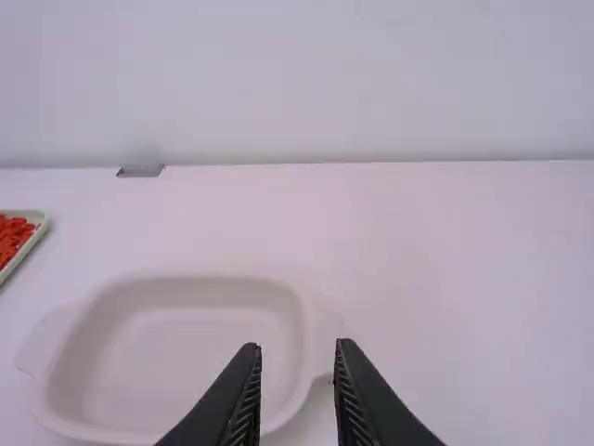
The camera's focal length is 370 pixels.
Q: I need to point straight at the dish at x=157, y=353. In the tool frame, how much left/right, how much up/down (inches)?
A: Left by 4.6 in; down by 6.0 in
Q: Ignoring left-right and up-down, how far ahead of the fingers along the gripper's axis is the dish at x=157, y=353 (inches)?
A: 6.0 in
